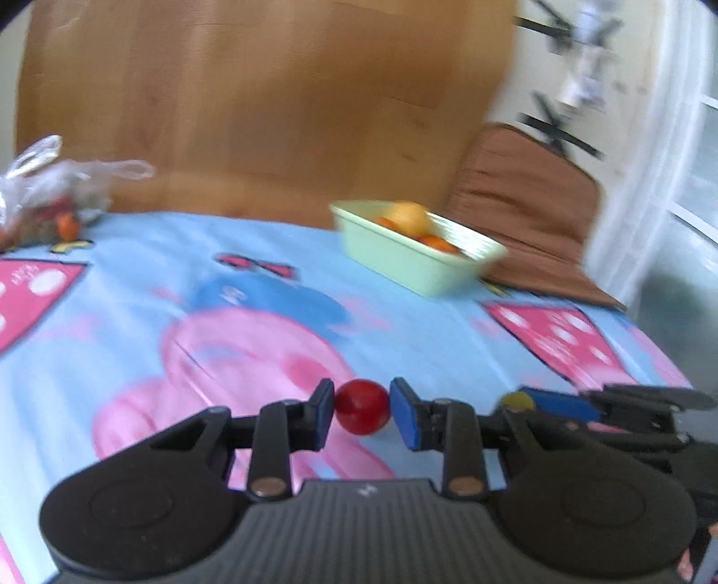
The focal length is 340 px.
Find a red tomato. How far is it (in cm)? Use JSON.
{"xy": [362, 410], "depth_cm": 14.9}
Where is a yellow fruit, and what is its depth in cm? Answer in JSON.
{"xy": [409, 218], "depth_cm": 41.0}
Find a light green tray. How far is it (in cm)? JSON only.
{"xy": [430, 272], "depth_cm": 31.5}
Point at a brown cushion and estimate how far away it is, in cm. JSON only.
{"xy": [514, 191], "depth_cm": 51.0}
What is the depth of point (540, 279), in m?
0.46
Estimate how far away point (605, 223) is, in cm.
61.5
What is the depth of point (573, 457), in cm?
6.0
